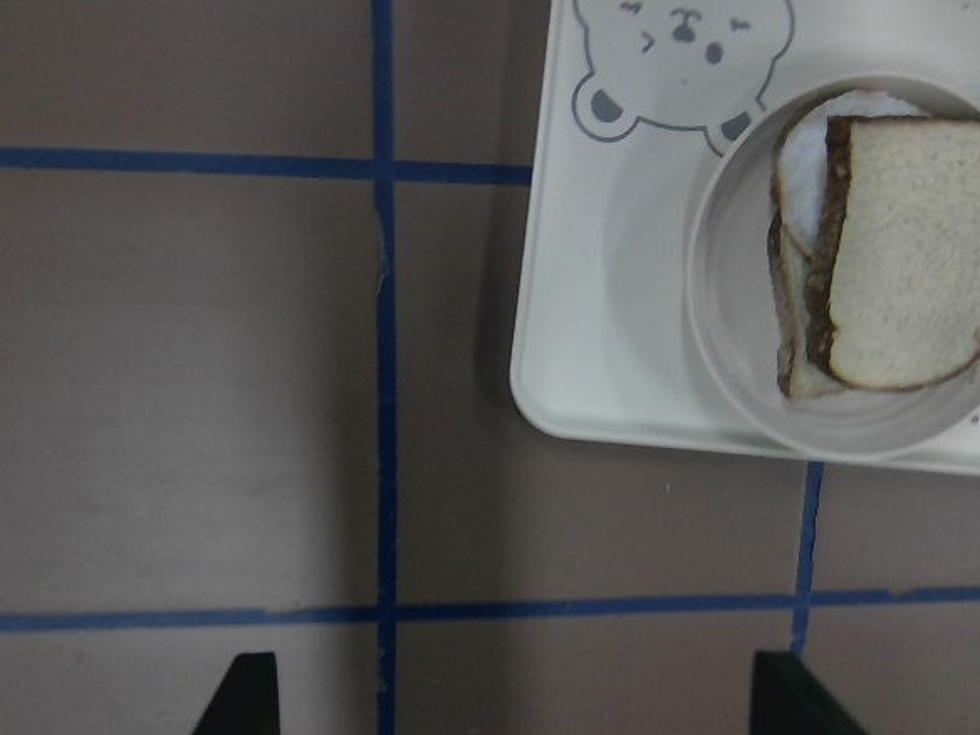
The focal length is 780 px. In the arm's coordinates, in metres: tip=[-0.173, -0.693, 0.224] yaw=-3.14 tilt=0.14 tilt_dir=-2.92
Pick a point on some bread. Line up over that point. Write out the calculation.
Bread: at (891, 289)
Going straight down, the gripper lands at: (407, 464)
Gap right in the image: about 0.232 m
Gap up in the image: about 0.087 m
Image right, in the arm's axes = (cos(yaw), sin(yaw)) = (cos(-3.14), sin(-3.14)) = (-1.000, -0.002)
Image up, in the arm's axes = (-sin(yaw), cos(yaw)) = (0.002, -1.000)
Move = gap right * image right + gap up * image up = 0.232 * (-1.000, -0.002) + 0.087 * (0.002, -1.000) = (-0.232, -0.087) m
Target = tip + move = (-0.173, -0.693) + (-0.232, -0.087) = (-0.405, -0.780) m
Distance to move = sqrt((-0.232)^2 + (-0.087)^2) = 0.248 m
Lined up already (within 0.02 m)? 0.248 >= 0.02, so no
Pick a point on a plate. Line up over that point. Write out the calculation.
Plate: at (851, 425)
Going straight down, the gripper lands at: (407, 464)
Gap right in the image: about 0.246 m
Gap up in the image: about 0.015 m
Image right, in the arm's axes = (cos(yaw), sin(yaw)) = (cos(-3.14), sin(-3.14)) = (-1.000, -0.002)
Image up, in the arm's axes = (-sin(yaw), cos(yaw)) = (0.002, -1.000)
Move = gap right * image right + gap up * image up = 0.246 * (-1.000, -0.002) + 0.015 * (0.002, -1.000) = (-0.246, -0.015) m
Target = tip + move = (-0.173, -0.693) + (-0.246, -0.015) = (-0.419, -0.708) m
Distance to move = sqrt((-0.246)^2 + (-0.015)^2) = 0.246 m
Lined up already (within 0.02 m)? 0.246 >= 0.02, so no
